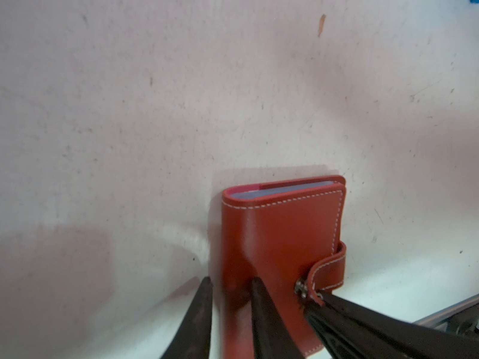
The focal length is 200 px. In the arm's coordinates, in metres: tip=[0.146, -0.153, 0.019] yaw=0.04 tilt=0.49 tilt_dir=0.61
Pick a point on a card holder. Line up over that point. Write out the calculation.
Card holder: at (278, 236)
Spot straight below the gripper: (230, 292)
Gap right in the image ≈ 0.024 m
Gap up in the image ≈ 0.022 m
Image right, in the arm's axes = (cos(yaw), sin(yaw)) = (cos(0.04), sin(0.04)) = (0.999, 0.040)
Image up, in the arm's axes = (-sin(yaw), cos(yaw)) = (-0.040, 0.999)
Move = gap right × image right + gap up × image up = 0.024 × (0.999, 0.040) + 0.022 × (-0.040, 0.999) = (0.023, 0.023) m
New position = tip + move = (0.146, -0.153) + (0.023, 0.023) = (0.169, -0.130) m
Distance to move = √(0.023² + 0.023²) = 0.033 m
Already lined up (within 0.02 m)? 0.033 ≥ 0.02, so no
